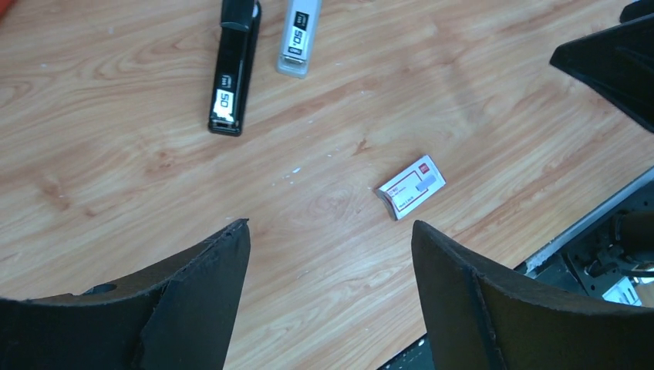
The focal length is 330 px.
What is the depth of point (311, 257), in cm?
32.7
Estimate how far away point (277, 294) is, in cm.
31.4
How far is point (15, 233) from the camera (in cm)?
27.1
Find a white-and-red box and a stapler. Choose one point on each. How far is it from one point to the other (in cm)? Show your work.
White-and-red box: at (419, 181), depth ≈ 35.4 cm
Stapler: at (225, 86), depth ≈ 29.1 cm
Offset in the image plane ≈ 20.3 cm
Depth offset = 35.4 - 29.1 = 6.3 cm
Straight-line distance = sqrt(offset in the image plane^2 + depth offset^2) = sqrt(20.3^2 + 6.3^2) = 21.3 cm
